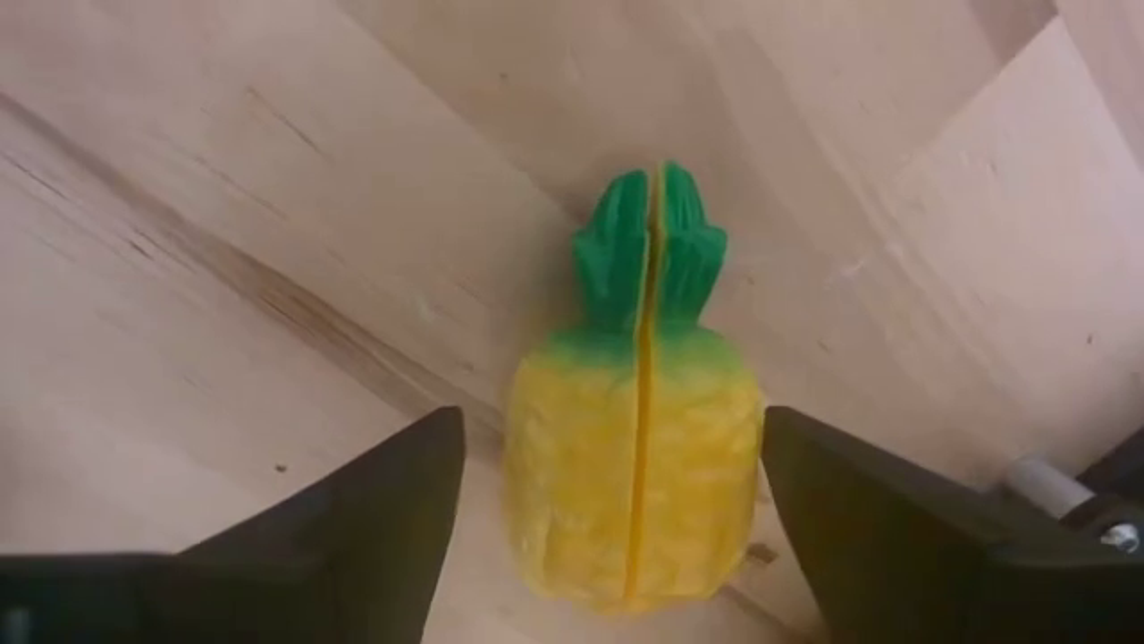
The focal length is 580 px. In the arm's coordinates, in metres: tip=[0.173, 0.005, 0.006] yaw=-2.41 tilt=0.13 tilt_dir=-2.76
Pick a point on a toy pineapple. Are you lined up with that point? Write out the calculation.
Toy pineapple: at (635, 448)
Where the gripper would land: (623, 423)
Error right in the image ≈ -0.001 m
Error up in the image ≈ 0.003 m
Image right, in the arm's axes = (cos(yaw), sin(yaw)) = (cos(-2.41), sin(-2.41)) = (-0.744, -0.668)
Image up, in the arm's axes = (-sin(yaw), cos(yaw)) = (0.668, -0.744)
Move = error right × image right + error up × image up = -0.001 × (-0.744, -0.668) + 0.003 × (0.668, -0.744) = (0.003, -0.002) m
Goal = tip + move = (0.173, 0.005) + (0.003, -0.002) = (0.176, 0.003) m
Distance to move = √(0.003² + (-0.002)²) = 0.004 m
Lined up (within 0.02 m)? 0.004 < 0.02, so yes
